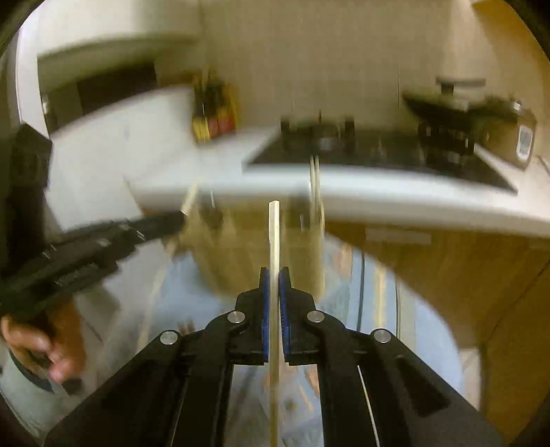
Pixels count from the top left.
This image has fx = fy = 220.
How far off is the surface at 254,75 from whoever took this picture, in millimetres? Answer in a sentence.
The estimated depth of the surface at 254,75 from the camera is 761 millimetres.
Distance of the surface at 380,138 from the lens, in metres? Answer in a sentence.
From the viewpoint of this photo, the surface at 380,138 is 0.562 metres away.
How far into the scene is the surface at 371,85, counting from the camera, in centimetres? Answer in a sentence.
From the lens, the surface at 371,85 is about 65.2 centimetres away.
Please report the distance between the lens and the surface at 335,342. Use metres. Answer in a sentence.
The z-distance from the camera to the surface at 335,342 is 0.064 metres.
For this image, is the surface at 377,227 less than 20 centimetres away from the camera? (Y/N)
N.
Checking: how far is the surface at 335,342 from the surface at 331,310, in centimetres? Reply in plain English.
Straight-line distance, the surface at 335,342 to the surface at 331,310: 25.4 centimetres.
